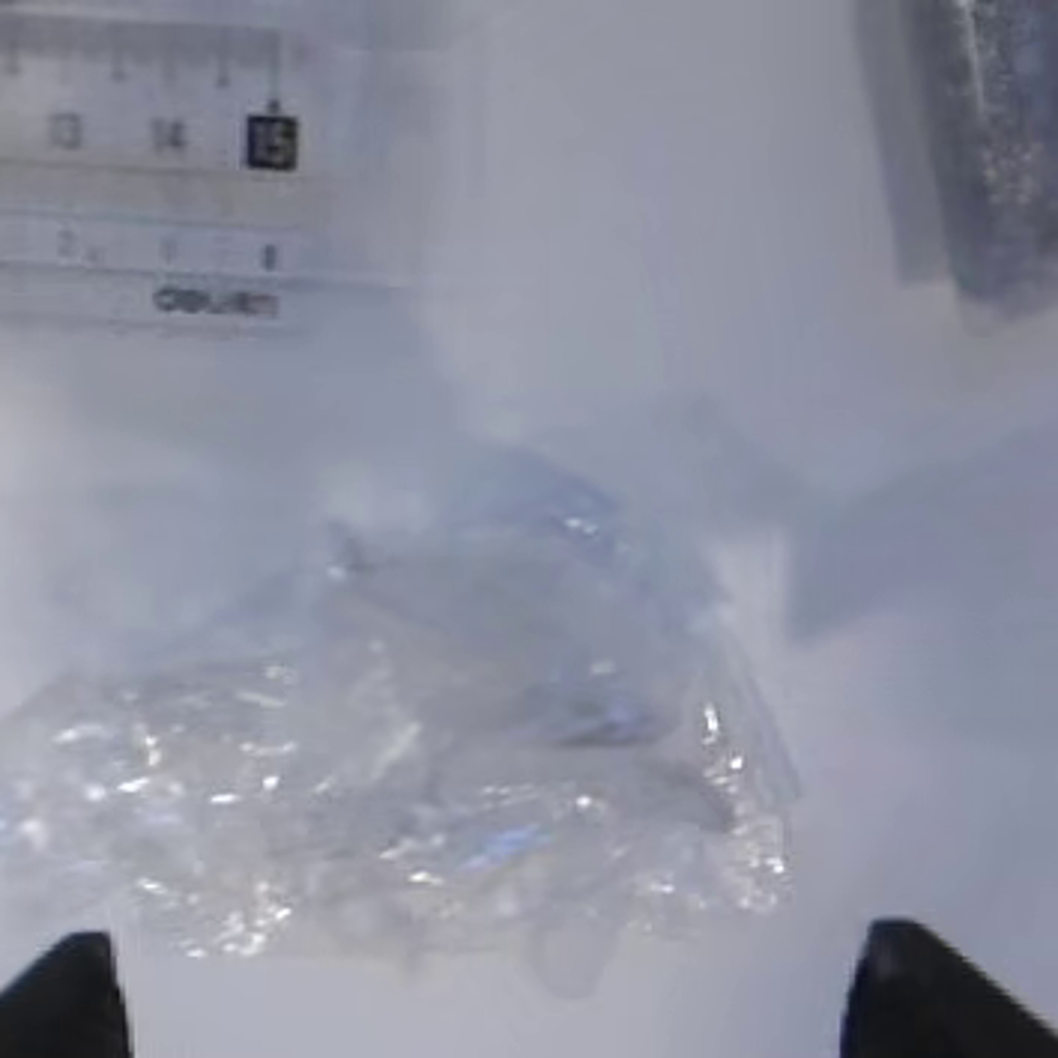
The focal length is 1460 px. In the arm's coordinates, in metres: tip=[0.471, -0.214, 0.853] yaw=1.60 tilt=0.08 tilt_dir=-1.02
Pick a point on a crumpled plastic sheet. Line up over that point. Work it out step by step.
Crumpled plastic sheet: pixel (396, 763)
Going straight down, the gripper lands at: (501, 648)
Offset right in the picture ≈ -0.013 m
Offset up in the picture ≈ -0.016 m
Picture right, in the arm's axes = (cos(yaw), sin(yaw)) = (cos(1.60), sin(1.60)) = (-0.029, 1.000)
Picture up, in the arm's axes = (-sin(yaw), cos(yaw)) = (-1.000, -0.029)
Move = offset right × picture right + offset up × picture up = -0.013 × (-0.029, 1.000) + (-0.016) × (-1.000, -0.029) = (0.016, -0.013) m
New position = tip + move = (0.471, -0.214) + (0.016, -0.013) = (0.487, -0.227) m
Length of the move = √(0.016² + (-0.013)²) = 0.021 m
Lined up already (within 0.02 m)? 0.021 ≥ 0.02, so no
